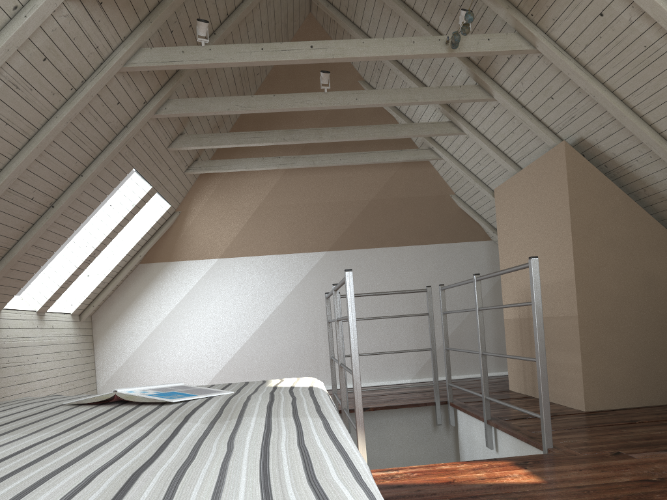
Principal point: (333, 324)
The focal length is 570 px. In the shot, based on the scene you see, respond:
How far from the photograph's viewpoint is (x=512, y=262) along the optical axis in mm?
4119

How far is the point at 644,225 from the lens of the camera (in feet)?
10.7

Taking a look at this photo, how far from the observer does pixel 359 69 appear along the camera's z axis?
4.41 meters

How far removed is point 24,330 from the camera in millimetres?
3902

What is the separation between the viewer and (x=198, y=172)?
4.49 m

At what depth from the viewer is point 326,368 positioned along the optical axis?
17.6ft

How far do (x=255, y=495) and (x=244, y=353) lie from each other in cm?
489

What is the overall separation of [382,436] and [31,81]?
3185 millimetres

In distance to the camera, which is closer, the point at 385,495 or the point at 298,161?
the point at 385,495

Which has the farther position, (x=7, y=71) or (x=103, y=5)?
(x=103, y=5)

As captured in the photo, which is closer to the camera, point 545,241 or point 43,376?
point 545,241

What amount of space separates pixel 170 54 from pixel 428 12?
1.49 meters

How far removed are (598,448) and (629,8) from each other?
180 cm

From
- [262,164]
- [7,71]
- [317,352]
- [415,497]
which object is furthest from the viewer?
[317,352]

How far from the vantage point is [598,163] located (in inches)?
131

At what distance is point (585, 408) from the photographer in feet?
10.6

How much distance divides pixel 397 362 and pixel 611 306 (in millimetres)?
2416

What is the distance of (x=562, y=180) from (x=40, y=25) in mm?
2690

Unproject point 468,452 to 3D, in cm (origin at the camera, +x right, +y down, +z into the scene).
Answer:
(89, 85, 379)

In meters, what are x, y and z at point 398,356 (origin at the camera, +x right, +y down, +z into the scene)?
(0.61, 0.30, 5.41)

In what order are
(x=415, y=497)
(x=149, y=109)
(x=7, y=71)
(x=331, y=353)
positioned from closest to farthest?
1. (x=415, y=497)
2. (x=7, y=71)
3. (x=149, y=109)
4. (x=331, y=353)

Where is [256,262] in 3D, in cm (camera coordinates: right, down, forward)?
(-72, -58, 533)

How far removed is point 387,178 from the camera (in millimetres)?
5006
